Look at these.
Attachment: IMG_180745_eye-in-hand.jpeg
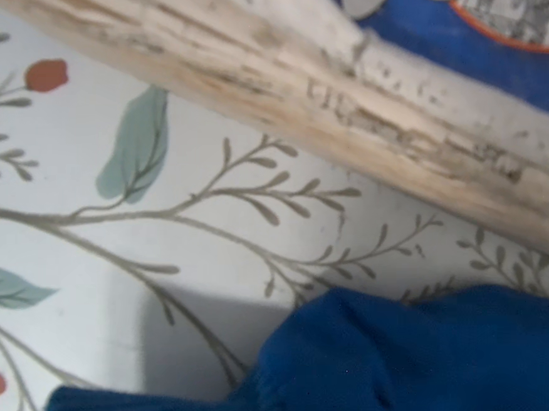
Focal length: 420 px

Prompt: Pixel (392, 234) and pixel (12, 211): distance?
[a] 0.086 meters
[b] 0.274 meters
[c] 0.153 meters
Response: a

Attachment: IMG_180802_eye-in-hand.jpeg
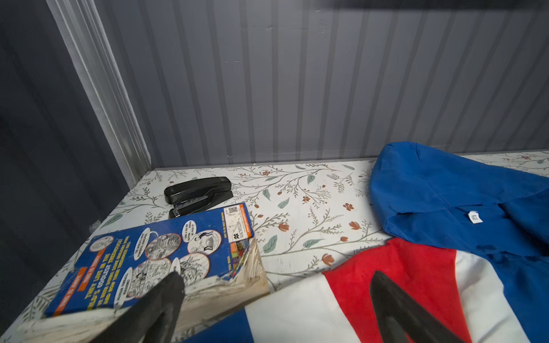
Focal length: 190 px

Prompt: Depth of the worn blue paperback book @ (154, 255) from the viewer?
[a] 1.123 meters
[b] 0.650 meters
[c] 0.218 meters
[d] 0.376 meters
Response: c

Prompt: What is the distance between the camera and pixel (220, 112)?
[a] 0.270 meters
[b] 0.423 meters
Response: b

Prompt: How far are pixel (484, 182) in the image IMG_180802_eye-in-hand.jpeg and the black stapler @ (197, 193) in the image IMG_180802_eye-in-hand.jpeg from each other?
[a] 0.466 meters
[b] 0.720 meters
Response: a

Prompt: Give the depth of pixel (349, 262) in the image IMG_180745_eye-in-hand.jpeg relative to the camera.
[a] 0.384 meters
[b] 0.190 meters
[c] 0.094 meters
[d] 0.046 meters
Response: c

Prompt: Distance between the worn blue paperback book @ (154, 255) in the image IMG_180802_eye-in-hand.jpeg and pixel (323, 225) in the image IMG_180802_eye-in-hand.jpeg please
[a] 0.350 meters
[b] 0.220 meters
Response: b

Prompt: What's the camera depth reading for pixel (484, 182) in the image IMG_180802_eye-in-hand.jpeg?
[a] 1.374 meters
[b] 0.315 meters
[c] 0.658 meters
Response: b

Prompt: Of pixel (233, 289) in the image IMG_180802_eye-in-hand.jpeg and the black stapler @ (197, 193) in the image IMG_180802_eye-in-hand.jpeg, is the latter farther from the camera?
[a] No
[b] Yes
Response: b

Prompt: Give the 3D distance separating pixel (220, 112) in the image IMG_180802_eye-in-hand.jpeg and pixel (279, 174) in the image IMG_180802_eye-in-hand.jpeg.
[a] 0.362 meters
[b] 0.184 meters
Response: b

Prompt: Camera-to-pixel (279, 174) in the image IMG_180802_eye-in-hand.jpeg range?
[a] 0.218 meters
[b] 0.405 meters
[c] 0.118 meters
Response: b

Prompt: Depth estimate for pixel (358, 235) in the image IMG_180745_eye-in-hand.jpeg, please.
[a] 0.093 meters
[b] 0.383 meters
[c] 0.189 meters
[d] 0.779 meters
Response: a

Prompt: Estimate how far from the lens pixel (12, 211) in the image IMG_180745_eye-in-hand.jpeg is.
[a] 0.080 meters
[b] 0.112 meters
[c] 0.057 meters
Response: b

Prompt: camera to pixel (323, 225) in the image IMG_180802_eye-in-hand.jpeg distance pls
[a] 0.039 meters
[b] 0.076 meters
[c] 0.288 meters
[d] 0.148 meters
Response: c

